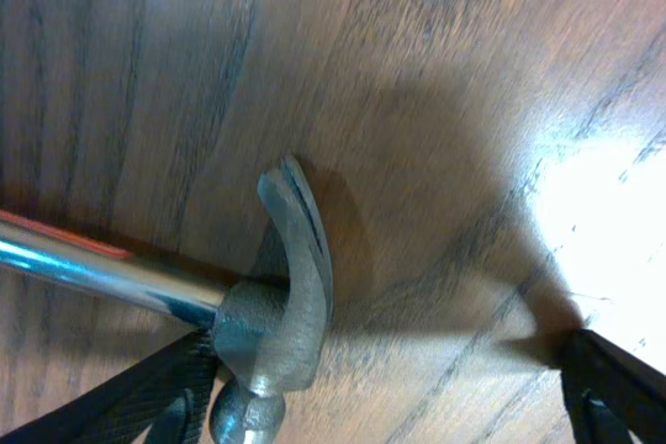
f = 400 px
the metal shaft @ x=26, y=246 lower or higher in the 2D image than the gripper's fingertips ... higher
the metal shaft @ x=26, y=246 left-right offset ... 3 inches to the left
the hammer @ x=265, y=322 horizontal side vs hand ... left
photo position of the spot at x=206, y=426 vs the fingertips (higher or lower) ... lower
